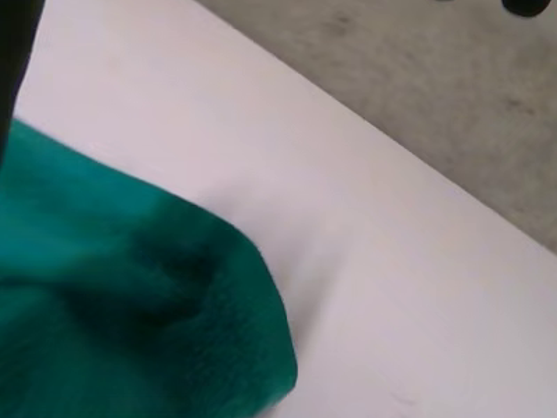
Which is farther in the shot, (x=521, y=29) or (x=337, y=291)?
(x=521, y=29)

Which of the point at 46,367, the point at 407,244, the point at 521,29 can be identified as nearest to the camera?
the point at 46,367

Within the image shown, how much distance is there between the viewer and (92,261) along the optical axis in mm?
255

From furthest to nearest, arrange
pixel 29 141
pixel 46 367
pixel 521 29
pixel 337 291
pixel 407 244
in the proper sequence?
pixel 521 29 → pixel 407 244 → pixel 337 291 → pixel 29 141 → pixel 46 367

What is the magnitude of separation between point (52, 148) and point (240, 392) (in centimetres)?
15.7

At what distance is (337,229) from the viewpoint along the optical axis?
403 mm

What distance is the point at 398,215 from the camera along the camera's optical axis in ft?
1.564

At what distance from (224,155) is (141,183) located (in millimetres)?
103

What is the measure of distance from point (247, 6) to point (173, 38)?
5.68 inches

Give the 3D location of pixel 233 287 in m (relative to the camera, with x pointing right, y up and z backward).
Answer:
(-0.023, -0.040, -0.286)

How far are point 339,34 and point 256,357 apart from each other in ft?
1.425

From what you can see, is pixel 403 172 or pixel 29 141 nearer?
pixel 29 141

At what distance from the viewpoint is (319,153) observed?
0.487 m

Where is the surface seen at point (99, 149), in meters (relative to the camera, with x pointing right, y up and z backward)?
(-0.107, 0.035, -0.324)

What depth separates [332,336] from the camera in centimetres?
31.0

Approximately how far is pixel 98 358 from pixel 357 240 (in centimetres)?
22.9

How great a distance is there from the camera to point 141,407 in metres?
0.216

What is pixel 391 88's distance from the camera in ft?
1.990

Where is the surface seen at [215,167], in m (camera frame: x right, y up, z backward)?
(-0.043, 0.028, -0.376)

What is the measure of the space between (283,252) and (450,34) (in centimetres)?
35.1

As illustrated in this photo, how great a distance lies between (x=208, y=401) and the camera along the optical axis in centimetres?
23.5

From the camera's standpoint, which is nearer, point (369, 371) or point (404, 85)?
point (369, 371)

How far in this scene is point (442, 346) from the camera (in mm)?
358
